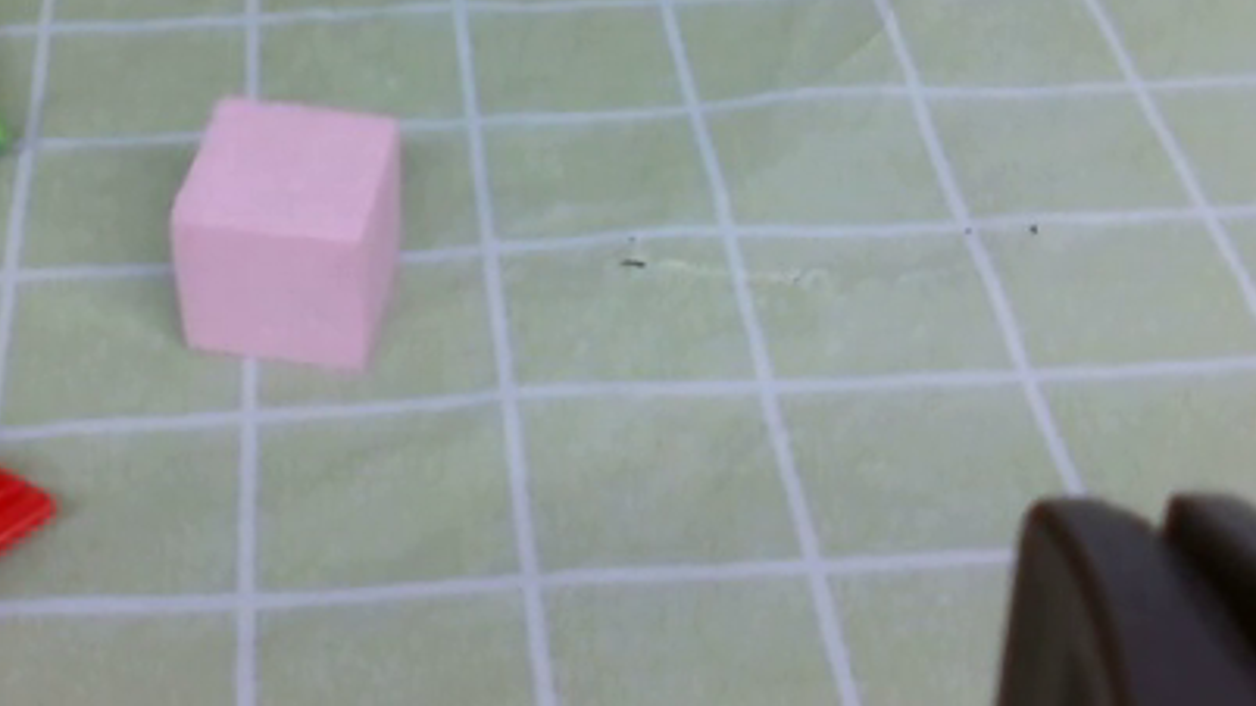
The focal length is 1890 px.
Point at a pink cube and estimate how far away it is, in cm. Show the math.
Position in the image: (292, 232)
Edge pixels: (266, 356), (302, 109)
Span in pixels = sqrt((302 - 266)^2 + (356 - 109)^2) = 250 px
True span: about 4.9 cm
Depth = focal length * true span / span in pixels = 1890 * 4.9 / 250 = 37.0 cm
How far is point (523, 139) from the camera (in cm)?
42.1
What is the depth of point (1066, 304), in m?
0.386
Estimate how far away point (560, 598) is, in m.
0.331
